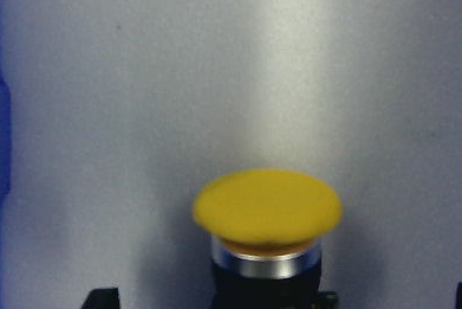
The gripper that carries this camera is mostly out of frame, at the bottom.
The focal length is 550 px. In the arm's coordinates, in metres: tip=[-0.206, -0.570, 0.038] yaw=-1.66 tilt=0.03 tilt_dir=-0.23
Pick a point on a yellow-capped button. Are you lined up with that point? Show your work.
Yellow-capped button: pixel (264, 207)
Spot straight below the gripper: (285, 298)
Error right in the image ≈ -0.006 m
Error up in the image ≈ 0.031 m
Image right, in the arm's axes = (cos(yaw), sin(yaw)) = (cos(-1.66), sin(-1.66)) = (-0.089, -0.996)
Image up, in the arm's axes = (-sin(yaw), cos(yaw)) = (0.996, -0.089)
Move = error right × image right + error up × image up = -0.006 × (-0.089, -0.996) + 0.031 × (0.996, -0.089) = (0.031, 0.003) m
Target = tip + move = (-0.206, -0.570) + (0.031, 0.003) = (-0.175, -0.567) m
Distance to move = √(0.031² + 0.003²) = 0.031 m
Lined up (within 0.02 m)? 0.031 ≥ 0.02, so no
